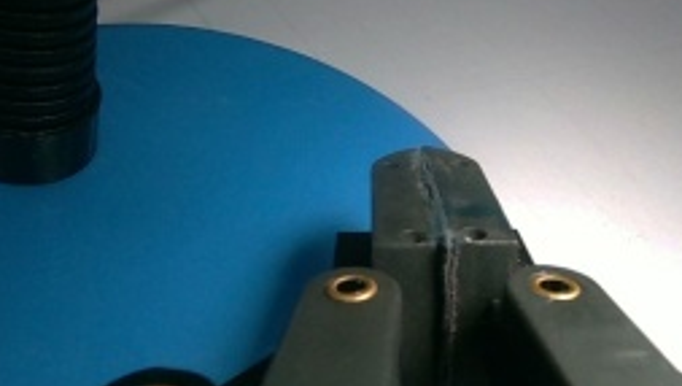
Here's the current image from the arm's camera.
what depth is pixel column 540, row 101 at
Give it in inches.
It's roughly 9.3 in from the lens.
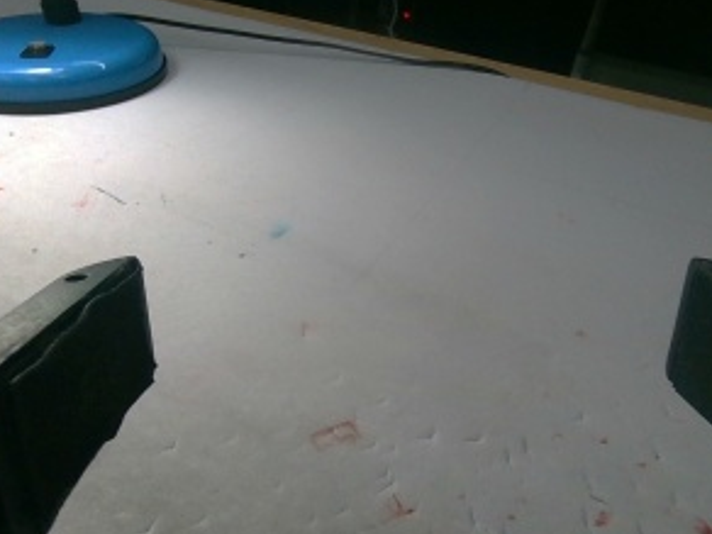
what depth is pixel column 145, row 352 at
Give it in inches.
It's roughly 3.4 in from the lens.
